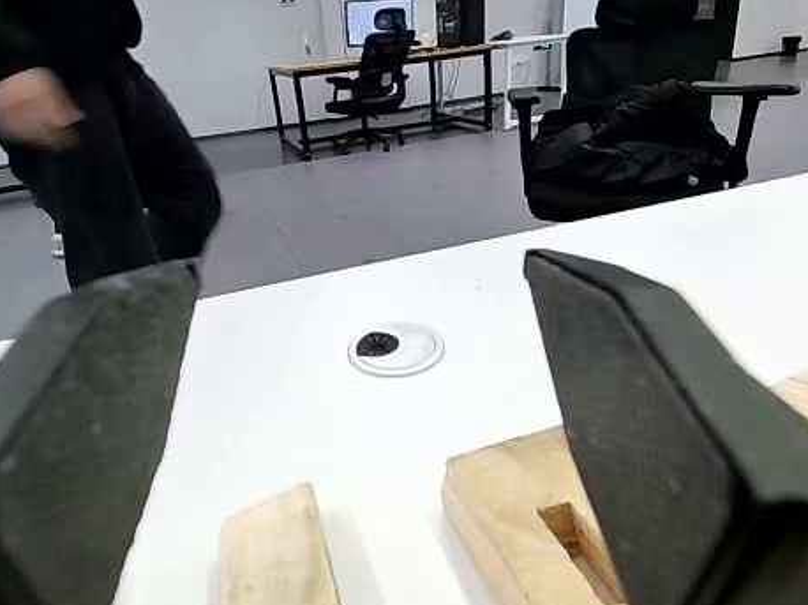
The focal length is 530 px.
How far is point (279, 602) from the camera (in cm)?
18.8
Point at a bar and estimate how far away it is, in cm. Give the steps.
Pixel: (279, 575)
Edge pixels: (219, 564), (330, 564)
Apparent size = 330 - 219 = 111 px
Actual size ≈ 4.4 cm
Depth = focal length · actual size / apparent size = 530 · 4.4 / 111 = 21.0 cm
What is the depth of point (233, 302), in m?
0.416
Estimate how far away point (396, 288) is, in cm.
42.2
